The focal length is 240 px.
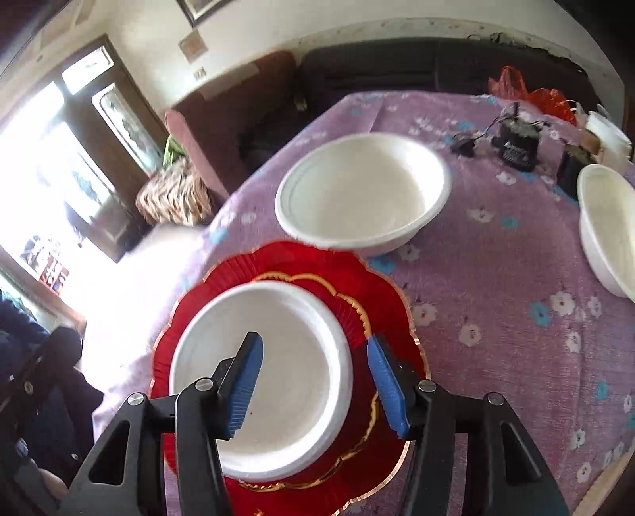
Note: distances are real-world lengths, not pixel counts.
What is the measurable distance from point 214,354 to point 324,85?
1501mm

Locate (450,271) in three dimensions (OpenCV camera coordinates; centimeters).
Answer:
(11.2, -0.2, 17.7)

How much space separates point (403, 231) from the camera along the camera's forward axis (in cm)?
14.6

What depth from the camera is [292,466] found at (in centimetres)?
9.5

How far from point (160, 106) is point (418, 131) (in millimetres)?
3230

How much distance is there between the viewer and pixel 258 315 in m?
0.165

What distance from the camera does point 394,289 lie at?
0.450 ft

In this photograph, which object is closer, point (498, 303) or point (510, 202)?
point (498, 303)

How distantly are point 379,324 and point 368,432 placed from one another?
65 millimetres

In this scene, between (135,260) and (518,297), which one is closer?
(518,297)

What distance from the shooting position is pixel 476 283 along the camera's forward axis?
0.164 metres

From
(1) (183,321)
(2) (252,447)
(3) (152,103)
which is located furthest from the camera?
(3) (152,103)

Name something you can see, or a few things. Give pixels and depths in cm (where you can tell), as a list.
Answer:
- small dark jar (572, 167)
- plate (381, 302): 14.3 cm
- white cup (607, 135)

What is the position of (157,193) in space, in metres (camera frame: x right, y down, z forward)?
(-1.318, -0.677, 1.671)

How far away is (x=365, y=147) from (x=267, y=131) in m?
1.137

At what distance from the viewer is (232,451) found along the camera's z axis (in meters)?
0.117

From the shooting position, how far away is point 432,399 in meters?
0.065

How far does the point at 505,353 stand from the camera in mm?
128
